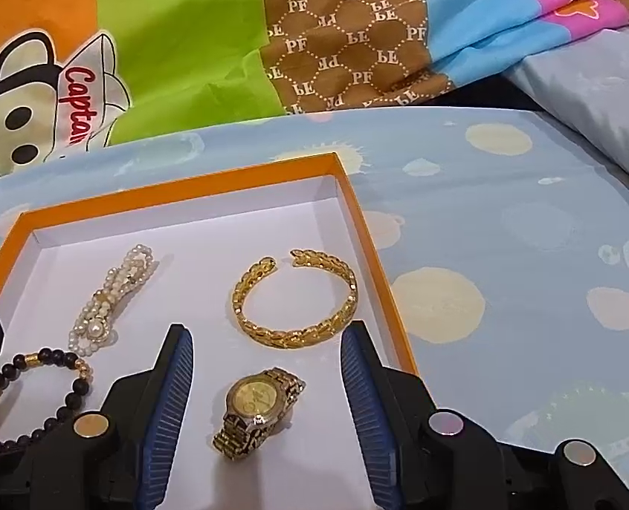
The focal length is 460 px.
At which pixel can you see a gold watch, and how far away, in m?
[260,409], 0.163 m

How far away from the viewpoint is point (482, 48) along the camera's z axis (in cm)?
35.3

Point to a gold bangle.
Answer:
(294, 305)

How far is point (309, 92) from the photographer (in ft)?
1.22

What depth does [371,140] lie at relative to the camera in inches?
12.79

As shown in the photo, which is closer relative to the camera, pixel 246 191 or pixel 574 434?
pixel 574 434

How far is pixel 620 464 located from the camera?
134 millimetres

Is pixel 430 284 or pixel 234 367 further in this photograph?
pixel 430 284

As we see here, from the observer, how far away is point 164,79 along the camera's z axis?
0.37 m

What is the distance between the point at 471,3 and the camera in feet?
1.16

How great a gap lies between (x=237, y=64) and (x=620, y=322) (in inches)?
13.35

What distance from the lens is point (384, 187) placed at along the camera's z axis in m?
0.28

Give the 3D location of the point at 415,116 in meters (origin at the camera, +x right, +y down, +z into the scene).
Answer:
(0.081, -0.107, 0.346)

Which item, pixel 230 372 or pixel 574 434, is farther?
pixel 230 372

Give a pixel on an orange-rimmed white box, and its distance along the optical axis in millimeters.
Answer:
[182, 190], 263 millimeters

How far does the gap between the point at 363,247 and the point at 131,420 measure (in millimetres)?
154

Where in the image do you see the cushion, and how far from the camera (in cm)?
[561,320], 19.0 cm

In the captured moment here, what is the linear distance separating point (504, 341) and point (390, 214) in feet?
0.34

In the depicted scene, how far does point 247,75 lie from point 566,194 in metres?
0.26

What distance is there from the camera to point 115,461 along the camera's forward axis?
0.224ft

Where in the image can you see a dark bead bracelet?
(26, 405)

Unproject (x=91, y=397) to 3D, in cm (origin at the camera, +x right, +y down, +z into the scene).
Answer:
(-10.0, 6.7, 18.5)
